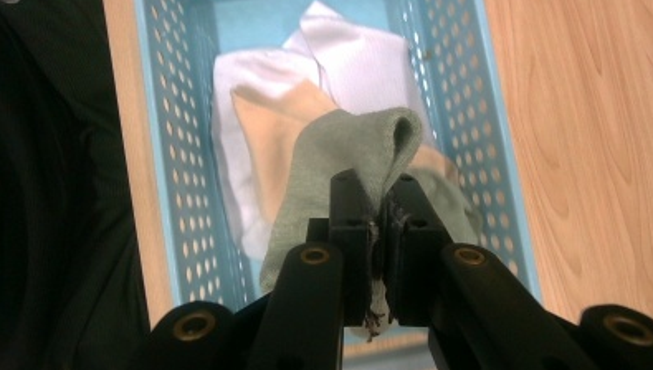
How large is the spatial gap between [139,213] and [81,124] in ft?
0.347

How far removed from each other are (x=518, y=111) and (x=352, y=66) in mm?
147

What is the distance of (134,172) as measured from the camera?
284 millimetres

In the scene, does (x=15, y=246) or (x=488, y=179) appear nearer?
(x=488, y=179)

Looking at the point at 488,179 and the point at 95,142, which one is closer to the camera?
the point at 488,179

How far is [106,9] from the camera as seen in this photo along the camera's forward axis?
0.955ft

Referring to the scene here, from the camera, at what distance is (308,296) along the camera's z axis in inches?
2.48

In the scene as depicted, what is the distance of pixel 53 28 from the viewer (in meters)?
0.309

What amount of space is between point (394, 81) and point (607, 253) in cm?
23.2

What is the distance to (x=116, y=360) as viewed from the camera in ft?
1.020

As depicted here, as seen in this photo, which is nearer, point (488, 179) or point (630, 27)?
point (488, 179)

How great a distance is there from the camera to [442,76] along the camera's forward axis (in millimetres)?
277

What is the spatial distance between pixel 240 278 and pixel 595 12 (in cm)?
38.2

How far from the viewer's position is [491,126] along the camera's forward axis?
22.2cm

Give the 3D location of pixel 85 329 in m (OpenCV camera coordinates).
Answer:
(-0.200, 0.120, 0.301)

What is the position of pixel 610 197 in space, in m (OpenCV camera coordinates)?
(0.244, 0.011, 0.300)

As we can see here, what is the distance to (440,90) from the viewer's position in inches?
11.10

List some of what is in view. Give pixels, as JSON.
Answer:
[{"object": "grey-green sock", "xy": [349, 162]}]
